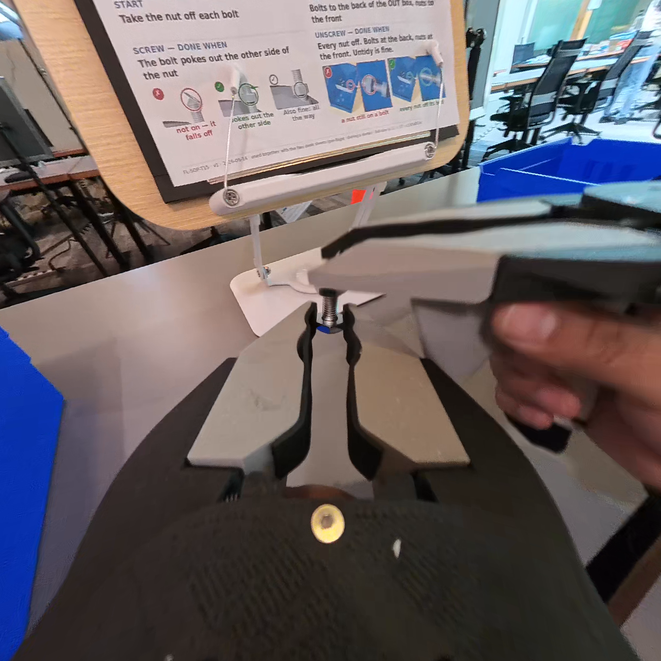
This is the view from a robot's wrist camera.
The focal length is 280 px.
The distance from the camera to the instruction sheet located at x=286, y=89 is 0.220 m.
The nut located at x=332, y=327 and the point at x=279, y=96 differ in depth, and the closer of them is the nut located at x=332, y=327.
Between the point at x=580, y=287 and the point at x=566, y=19, the lens is nearest to the point at x=580, y=287.
